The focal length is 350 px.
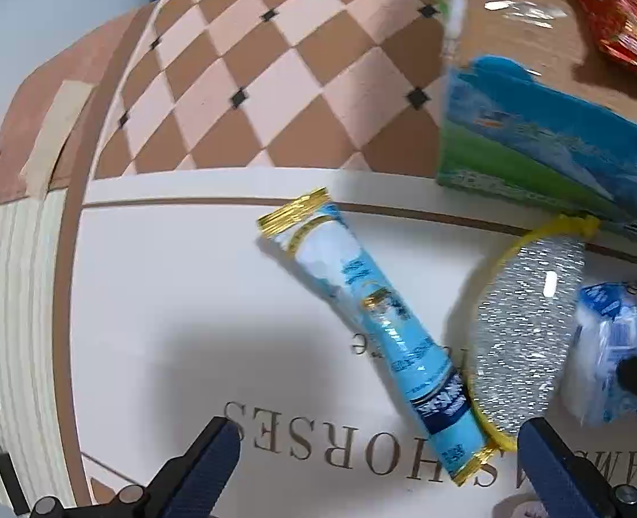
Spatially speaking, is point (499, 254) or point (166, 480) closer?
point (166, 480)

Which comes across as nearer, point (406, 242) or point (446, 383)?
point (446, 383)

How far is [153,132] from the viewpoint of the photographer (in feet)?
0.762

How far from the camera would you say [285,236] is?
0.176 metres

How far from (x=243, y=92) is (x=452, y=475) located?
0.258 meters

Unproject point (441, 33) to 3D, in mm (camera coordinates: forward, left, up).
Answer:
(187, -71, 152)

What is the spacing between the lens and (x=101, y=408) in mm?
223

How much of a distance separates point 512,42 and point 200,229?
22.3cm

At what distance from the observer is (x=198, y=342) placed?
201 millimetres

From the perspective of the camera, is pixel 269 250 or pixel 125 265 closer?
pixel 269 250

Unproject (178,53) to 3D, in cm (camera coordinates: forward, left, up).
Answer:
(24.0, 12.2, 17.4)

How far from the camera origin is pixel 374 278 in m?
0.161

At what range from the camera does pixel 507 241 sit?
0.529 feet

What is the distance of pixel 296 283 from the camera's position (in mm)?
188

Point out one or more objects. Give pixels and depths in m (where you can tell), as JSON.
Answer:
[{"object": "white mat", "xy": [191, 296], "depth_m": 0.205}, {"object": "long light-blue packet", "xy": [375, 330], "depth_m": 0.153}, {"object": "cardboard box", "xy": [593, 158]}]

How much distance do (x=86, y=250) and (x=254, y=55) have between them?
0.626 ft

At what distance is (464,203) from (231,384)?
164 mm

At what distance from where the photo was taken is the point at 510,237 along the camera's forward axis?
0.529 feet
